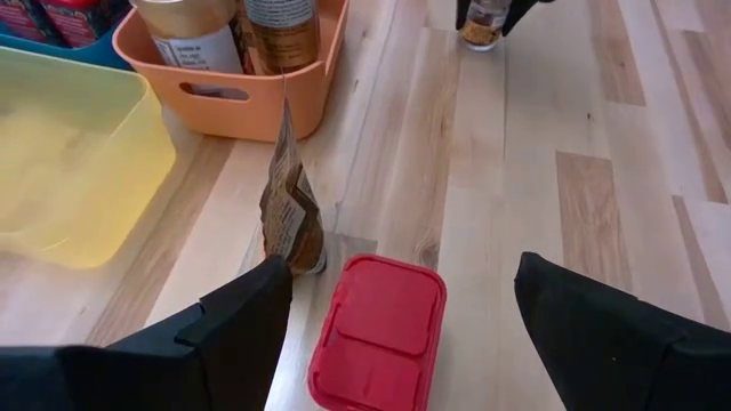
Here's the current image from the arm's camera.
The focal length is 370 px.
offset from gripper axis to the orange tray at x=240, y=119: 107 millimetres left, 24 millimetres up.
shift to point the gripper at the red lid at x=371, y=365: 9 millimetres left, 53 millimetres down.
the orange tray at x=240, y=119 distance along gripper axis: 186 millimetres.
required lateral move for the dark brown packet at x=288, y=204: Left.
